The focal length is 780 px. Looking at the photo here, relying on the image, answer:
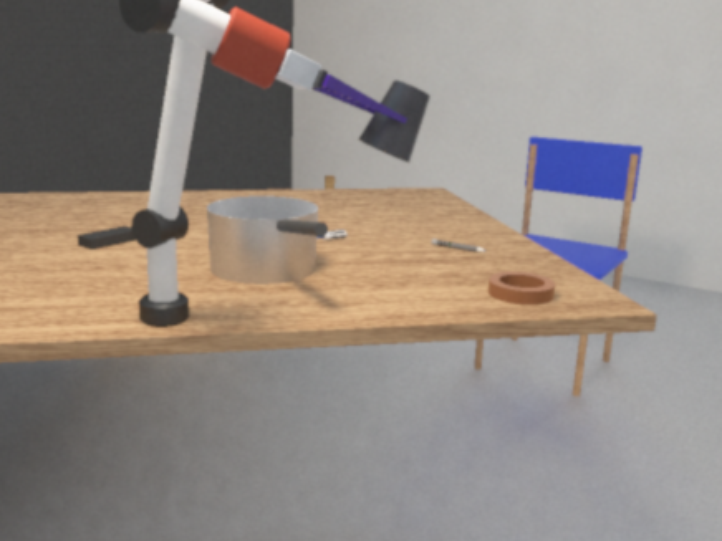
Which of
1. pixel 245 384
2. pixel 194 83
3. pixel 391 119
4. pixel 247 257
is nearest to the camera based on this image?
pixel 391 119

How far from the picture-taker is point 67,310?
1.177m

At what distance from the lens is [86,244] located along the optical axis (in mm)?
1509

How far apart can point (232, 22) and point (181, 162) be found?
0.304 metres

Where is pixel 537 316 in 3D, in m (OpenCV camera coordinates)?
(0.274, 0.072, 1.225)

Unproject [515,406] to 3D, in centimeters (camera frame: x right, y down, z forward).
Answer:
(53.5, 47.1, 271.7)

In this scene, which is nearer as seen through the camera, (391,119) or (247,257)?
(391,119)

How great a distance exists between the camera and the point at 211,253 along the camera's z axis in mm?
1373

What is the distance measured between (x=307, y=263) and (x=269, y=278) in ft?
0.260

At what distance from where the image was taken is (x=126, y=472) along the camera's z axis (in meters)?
2.203

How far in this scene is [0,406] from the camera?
100.62 inches

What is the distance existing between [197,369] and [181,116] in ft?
6.550

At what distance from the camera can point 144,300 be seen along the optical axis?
1129mm

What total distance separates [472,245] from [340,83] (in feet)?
2.684

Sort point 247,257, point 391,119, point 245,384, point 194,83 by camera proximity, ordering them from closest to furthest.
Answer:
point 391,119 < point 194,83 < point 247,257 < point 245,384

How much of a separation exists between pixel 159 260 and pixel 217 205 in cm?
34.5

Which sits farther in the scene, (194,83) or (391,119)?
(194,83)

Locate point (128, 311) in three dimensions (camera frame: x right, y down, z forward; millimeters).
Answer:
(-358, 64, 1180)

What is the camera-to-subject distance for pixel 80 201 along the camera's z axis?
193.7 centimetres

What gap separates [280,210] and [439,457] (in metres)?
1.174

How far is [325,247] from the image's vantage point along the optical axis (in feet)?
5.191

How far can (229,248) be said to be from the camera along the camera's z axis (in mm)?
1327
